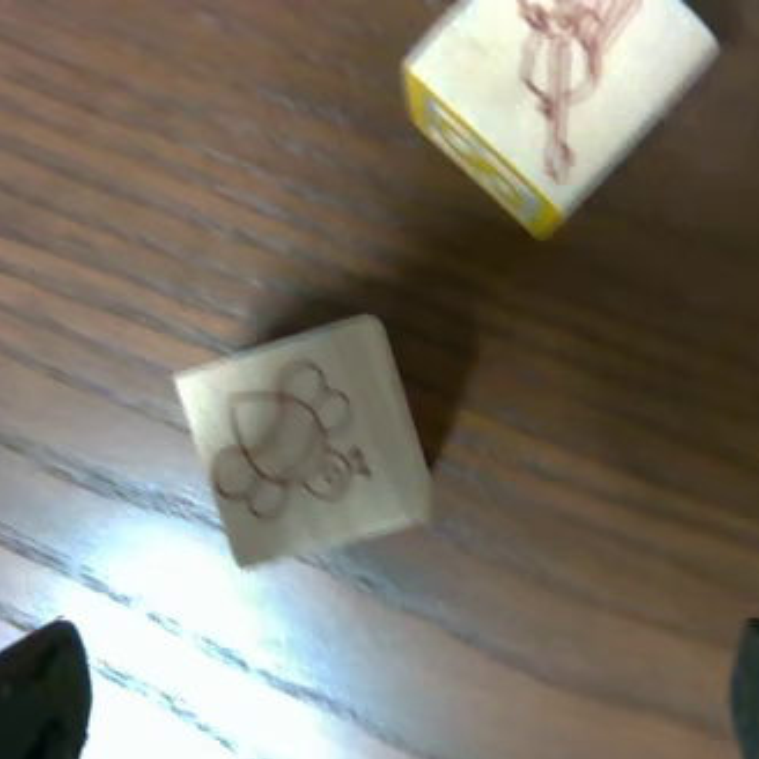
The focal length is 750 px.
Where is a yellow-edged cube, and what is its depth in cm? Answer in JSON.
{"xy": [556, 93], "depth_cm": 10.0}
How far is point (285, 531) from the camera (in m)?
0.11
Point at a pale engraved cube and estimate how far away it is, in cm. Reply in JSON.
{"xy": [301, 440], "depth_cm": 10.7}
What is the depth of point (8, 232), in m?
0.14
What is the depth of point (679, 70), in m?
0.10
